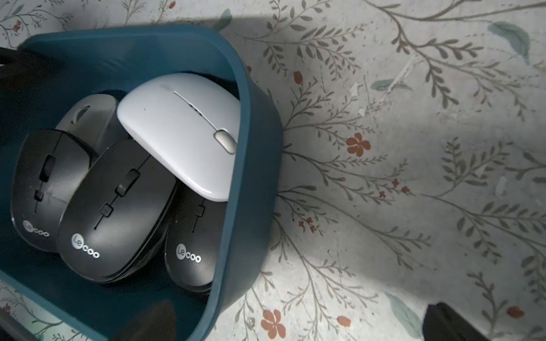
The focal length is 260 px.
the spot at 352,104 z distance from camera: 7 in.
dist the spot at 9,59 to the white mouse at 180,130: 6 in.
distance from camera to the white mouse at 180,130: 6 in.
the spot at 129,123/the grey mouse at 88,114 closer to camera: The spot at 129,123.
